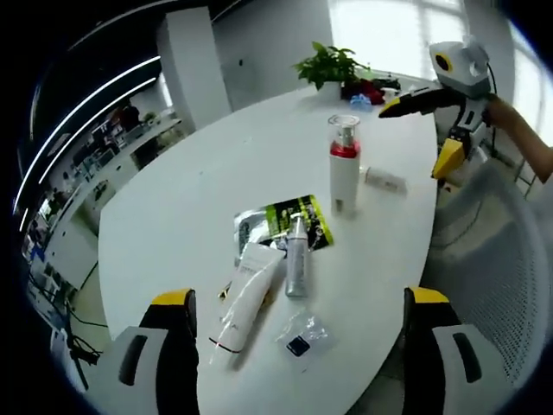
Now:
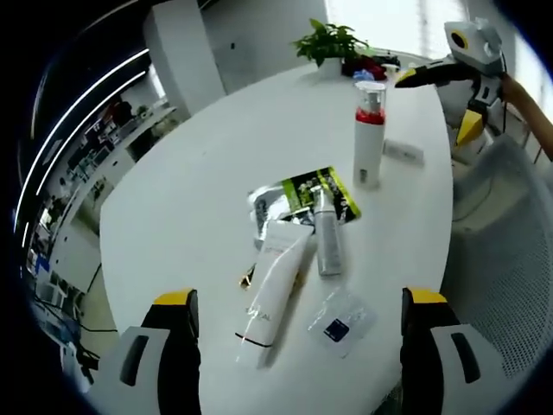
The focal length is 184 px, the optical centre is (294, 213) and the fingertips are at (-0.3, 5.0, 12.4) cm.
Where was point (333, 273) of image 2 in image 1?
[300, 295]
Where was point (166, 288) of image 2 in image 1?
[161, 290]
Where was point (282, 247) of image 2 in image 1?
[256, 268]
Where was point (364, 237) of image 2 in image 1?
[334, 264]
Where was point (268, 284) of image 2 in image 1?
[241, 299]
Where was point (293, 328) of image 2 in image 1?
[261, 338]
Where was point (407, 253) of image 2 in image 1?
[375, 281]
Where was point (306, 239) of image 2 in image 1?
[278, 262]
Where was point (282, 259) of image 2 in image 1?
[254, 279]
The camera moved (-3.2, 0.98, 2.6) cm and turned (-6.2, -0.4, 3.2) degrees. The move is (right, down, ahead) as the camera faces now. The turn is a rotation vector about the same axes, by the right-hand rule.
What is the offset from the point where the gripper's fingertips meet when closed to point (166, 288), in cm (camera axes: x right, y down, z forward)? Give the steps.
In image 1: (161, 290)
Lens distortion: too large to triangulate
Depth by eye ≈ 23.5 cm
Right of the camera ≈ -21.6 cm
Down from the camera ≈ 12.7 cm
From the fingertips = (right, down, depth) - fingertips = (-21.6, 12.7, 23.5) - (-0.3, 5.0, 12.4) = (-21.3, 7.7, 11.1) cm
Would the fingertips close on that exact spot? no
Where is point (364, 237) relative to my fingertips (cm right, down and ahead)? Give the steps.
In image 1: (334, 264)
Lens distortion: too large to triangulate
Depth by eye ≈ 23.5 cm
Right of the camera ≈ 9.5 cm
Down from the camera ≈ 3.3 cm
From the fingertips = (right, down, depth) - fingertips = (9.5, 3.3, 23.5) - (-0.3, 5.0, 12.4) = (9.8, -1.7, 11.1) cm
Would the fingertips close on that exact spot? no
